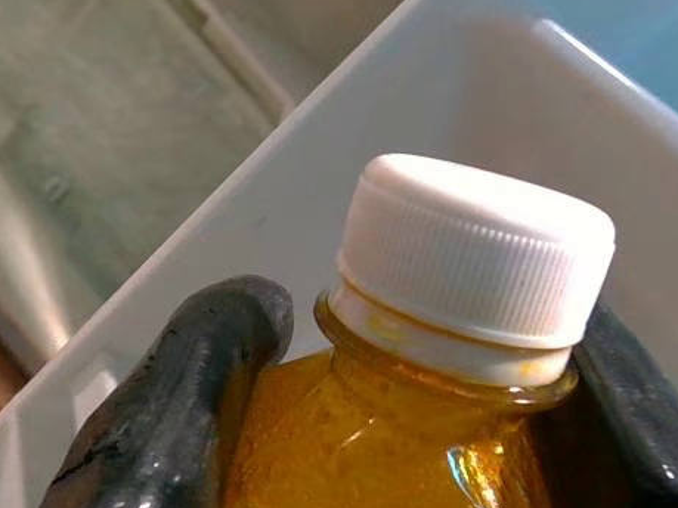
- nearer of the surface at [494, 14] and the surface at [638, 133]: The surface at [638, 133]
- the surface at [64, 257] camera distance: 20.7 inches
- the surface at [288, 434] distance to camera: 2.7 inches
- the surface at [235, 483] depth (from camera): 2.7 inches
